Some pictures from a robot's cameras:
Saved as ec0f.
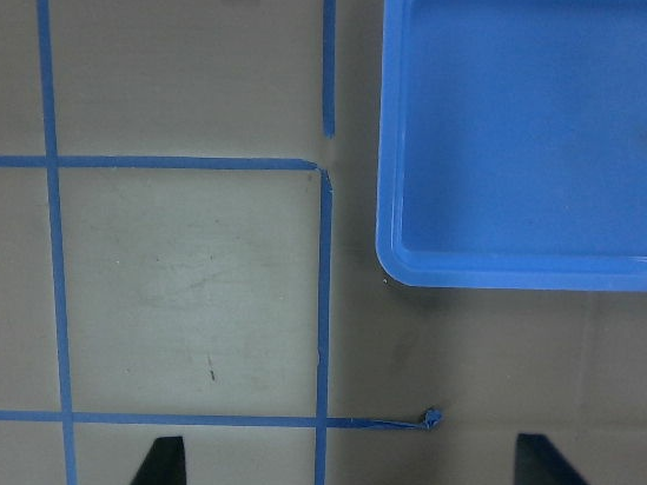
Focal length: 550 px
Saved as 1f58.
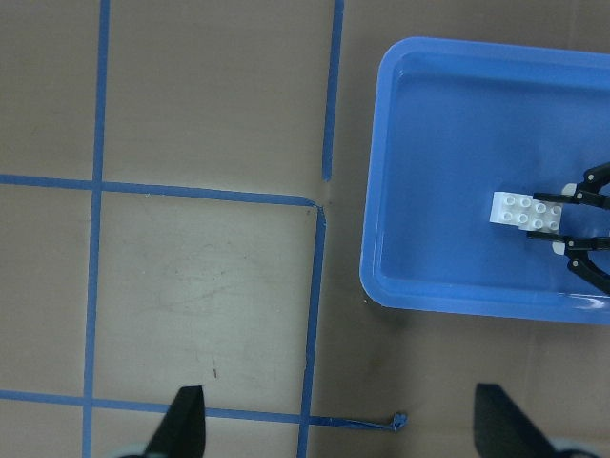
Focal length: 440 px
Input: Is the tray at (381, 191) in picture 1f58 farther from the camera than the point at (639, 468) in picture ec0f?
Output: no
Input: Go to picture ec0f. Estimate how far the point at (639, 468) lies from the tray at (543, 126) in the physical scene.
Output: 13.4 inches
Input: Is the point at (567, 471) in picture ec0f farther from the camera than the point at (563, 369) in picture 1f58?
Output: no
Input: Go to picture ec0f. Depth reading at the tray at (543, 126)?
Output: 18.6 inches
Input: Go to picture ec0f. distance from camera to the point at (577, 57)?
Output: 18.2 inches
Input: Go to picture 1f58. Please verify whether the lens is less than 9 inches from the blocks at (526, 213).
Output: no
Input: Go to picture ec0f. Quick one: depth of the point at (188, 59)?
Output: 18.3 inches
